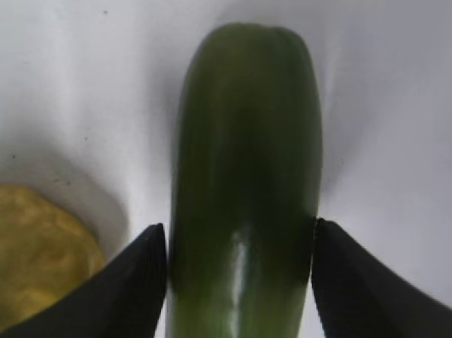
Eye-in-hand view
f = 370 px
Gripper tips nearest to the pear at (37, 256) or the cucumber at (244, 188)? The cucumber.
